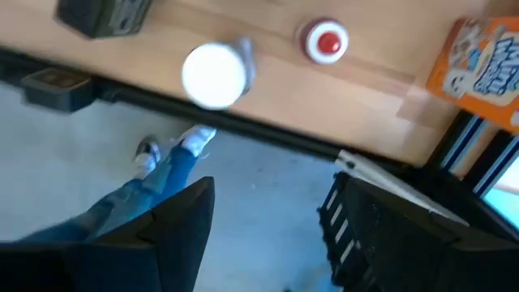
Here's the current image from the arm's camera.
How much distance separates the camera from the orange box at pixel (x=486, y=69)?
[a] 15.4 in [b] 4.5 in [c] 8.3 in [d] 2.4 in
[c] 8.3 in
In the wrist cam view, is the orange box at pixel (x=486, y=69) up or down from where the gripper points, and by how much?
[a] up: 1.5 in [b] down: 1.5 in
[a] up: 1.5 in
If I wanted my jaws lined up with the orange box at pixel (x=486, y=69), how far would I slide sideways?
[a] left: 6.9 in [b] right: 6.9 in
[b] right: 6.9 in
